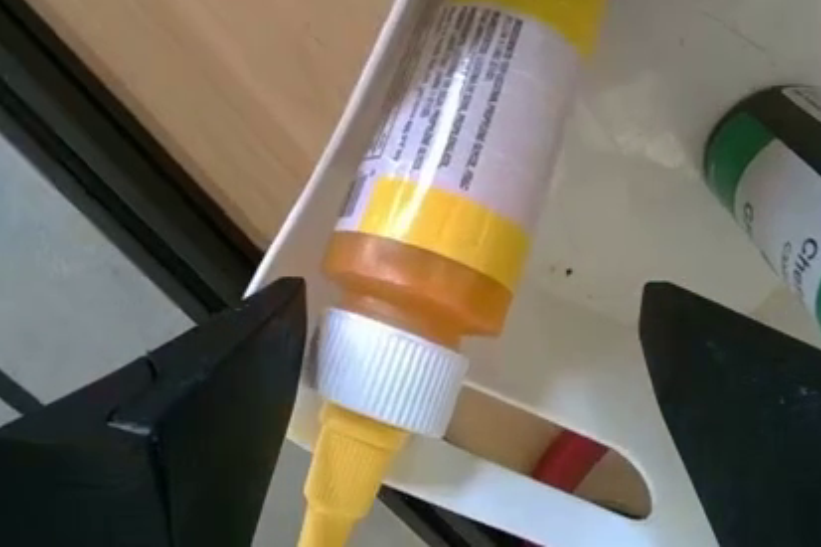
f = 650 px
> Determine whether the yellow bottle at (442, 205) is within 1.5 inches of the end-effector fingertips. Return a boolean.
true
